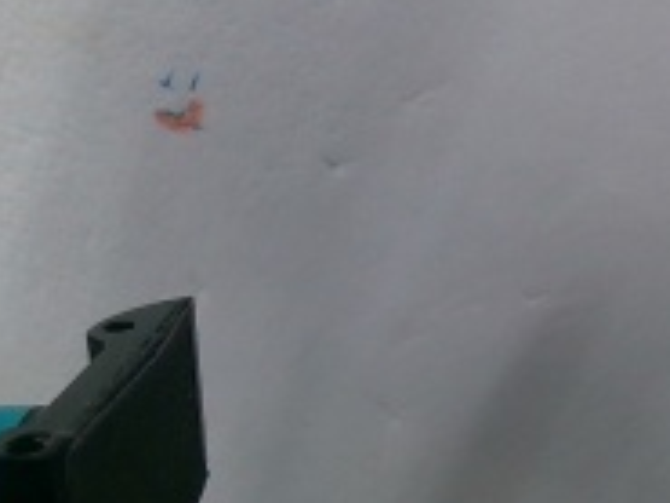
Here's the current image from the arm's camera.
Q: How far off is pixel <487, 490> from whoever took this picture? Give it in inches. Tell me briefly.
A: In this image, the depth of pixel <487, 490> is roughly 6.2 inches.
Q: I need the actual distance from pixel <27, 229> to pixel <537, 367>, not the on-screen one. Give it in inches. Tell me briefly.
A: The direct distance between pixel <27, 229> and pixel <537, 367> works out to 4.1 inches.
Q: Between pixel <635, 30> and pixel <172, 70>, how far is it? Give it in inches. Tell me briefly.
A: Measured point to point, pixel <172, 70> and pixel <635, 30> are 3.3 inches apart.
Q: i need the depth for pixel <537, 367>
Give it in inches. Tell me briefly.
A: In this image, the depth of pixel <537, 367> is roughly 5.9 inches.
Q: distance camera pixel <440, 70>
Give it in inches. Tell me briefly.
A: Looking through the camera, pixel <440, 70> is about 5.6 inches away.
